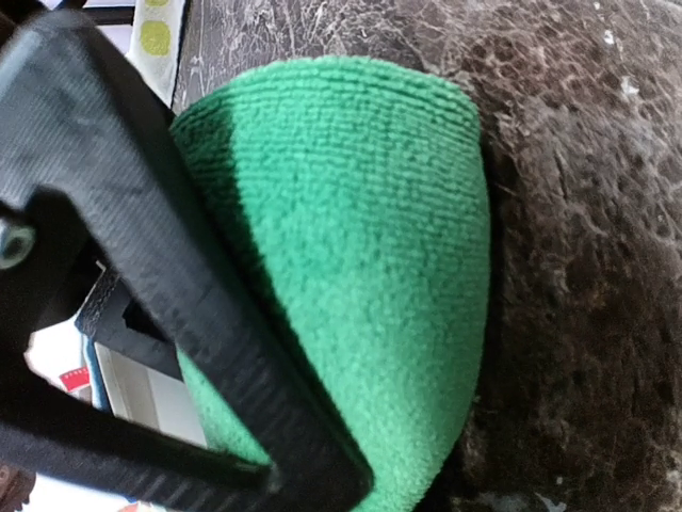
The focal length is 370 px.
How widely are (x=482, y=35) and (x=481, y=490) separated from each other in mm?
105

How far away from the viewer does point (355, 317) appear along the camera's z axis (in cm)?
4.7

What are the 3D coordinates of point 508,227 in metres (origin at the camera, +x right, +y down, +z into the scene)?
(0.033, -0.006, 0.063)

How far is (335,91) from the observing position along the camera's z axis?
44 millimetres

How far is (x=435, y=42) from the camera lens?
6.7 cm

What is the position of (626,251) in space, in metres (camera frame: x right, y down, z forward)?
(0.047, -0.001, 0.045)

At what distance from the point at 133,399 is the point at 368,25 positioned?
0.174 meters

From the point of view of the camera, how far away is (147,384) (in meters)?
0.152

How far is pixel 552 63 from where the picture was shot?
4.8 centimetres

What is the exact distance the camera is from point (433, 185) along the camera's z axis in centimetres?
4.8

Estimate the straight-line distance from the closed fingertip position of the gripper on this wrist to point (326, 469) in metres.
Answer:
0.049

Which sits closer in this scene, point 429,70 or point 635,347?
point 635,347

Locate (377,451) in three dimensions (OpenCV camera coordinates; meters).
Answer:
(0.007, 0.031, 0.052)

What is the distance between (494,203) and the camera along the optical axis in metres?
0.065

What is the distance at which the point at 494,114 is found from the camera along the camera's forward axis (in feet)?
0.199

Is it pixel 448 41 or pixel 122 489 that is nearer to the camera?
pixel 122 489

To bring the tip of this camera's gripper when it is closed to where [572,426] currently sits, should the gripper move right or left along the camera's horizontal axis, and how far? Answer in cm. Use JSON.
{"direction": "right", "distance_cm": 4.4}

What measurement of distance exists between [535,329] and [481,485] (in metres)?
0.047

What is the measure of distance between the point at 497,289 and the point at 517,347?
0.49 inches

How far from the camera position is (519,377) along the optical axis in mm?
65

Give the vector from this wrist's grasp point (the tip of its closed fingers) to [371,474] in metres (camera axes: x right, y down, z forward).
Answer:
(0.004, -0.018, -0.039)

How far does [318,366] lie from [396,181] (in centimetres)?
2.7

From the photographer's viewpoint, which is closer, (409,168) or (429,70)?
(409,168)
